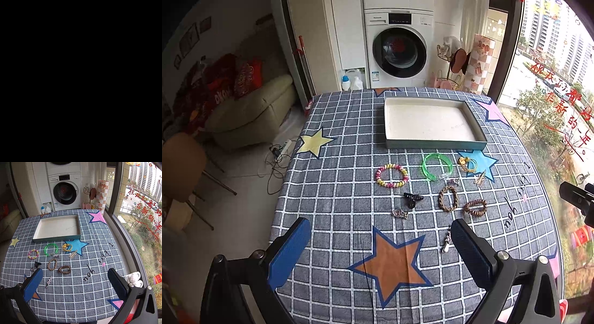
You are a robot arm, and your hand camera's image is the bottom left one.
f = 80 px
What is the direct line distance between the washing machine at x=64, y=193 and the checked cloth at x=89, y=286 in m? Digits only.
1.465
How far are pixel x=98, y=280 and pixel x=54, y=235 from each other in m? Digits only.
0.352
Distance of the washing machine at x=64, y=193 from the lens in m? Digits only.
1.185
